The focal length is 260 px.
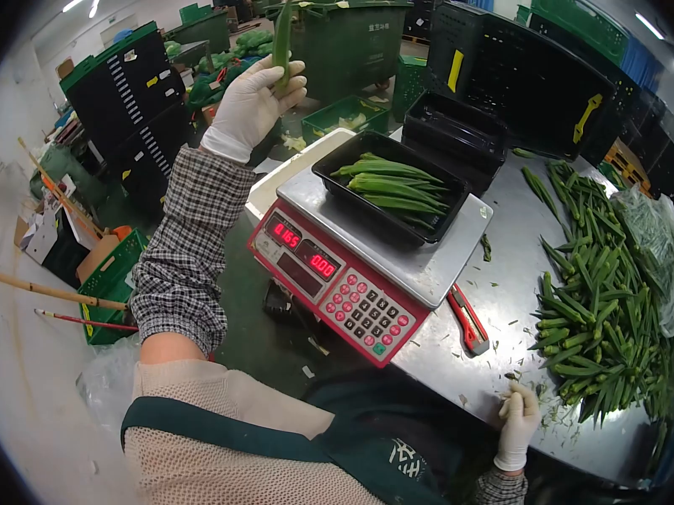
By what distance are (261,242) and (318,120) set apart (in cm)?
194.8

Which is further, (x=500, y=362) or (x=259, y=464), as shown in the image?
(x=500, y=362)

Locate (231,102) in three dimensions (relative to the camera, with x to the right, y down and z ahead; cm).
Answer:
(-10.6, -14.9, 21.0)

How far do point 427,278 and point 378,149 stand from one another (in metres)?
0.23

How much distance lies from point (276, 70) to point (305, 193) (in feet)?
0.64

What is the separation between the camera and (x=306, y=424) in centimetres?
29.7

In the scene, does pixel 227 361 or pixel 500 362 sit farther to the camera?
pixel 227 361

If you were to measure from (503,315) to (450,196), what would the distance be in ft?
0.77

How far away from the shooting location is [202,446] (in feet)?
0.41

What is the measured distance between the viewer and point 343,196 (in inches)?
14.98

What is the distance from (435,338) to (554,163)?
0.78m

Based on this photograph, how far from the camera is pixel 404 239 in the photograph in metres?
0.35

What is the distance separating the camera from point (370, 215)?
36.8 cm

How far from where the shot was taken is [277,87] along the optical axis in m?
0.25

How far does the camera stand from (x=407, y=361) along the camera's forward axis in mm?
363

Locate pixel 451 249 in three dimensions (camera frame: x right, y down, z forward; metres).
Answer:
(0.162, -0.005, 0.342)

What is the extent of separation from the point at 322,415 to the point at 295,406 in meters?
0.05

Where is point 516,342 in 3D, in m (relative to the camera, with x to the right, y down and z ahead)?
(0.318, 0.161, 0.358)

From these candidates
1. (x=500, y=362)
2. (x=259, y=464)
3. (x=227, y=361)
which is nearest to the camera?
(x=259, y=464)

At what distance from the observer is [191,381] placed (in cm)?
17.1

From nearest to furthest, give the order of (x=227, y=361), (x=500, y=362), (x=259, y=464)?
1. (x=259, y=464)
2. (x=500, y=362)
3. (x=227, y=361)

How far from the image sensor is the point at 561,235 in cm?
47.0
